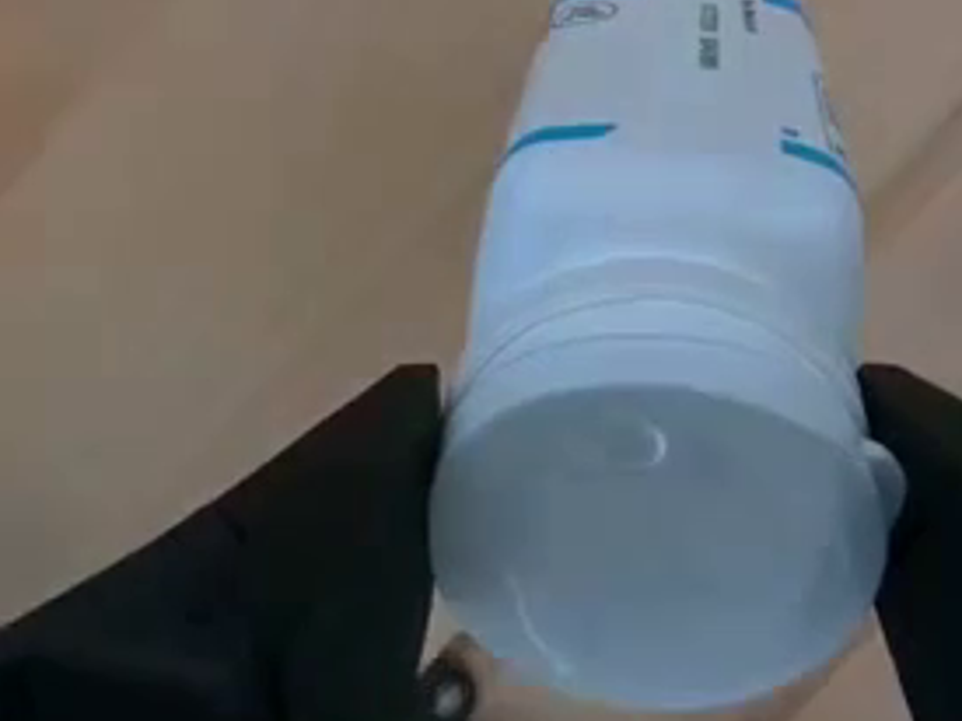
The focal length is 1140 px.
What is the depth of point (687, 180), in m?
0.10
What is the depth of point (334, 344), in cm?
20.5
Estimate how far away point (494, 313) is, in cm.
10.3
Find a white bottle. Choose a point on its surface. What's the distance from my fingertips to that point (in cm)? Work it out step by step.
Where the fingertips would meet: at (661, 431), depth ≈ 11.0 cm
White bottle: at (669, 488), depth ≈ 9.0 cm
Forward = object depth − fingertip depth = 9.0 − 11.0 = -2.0 cm
Right of the fingertips ≈ -0.1 cm
Down from the fingertips ≈ 0.1 cm
Total distance = √(forward² + right² + down²) = √((-2.0)² + (-0.1)² + 0.1²) = 2.0 cm
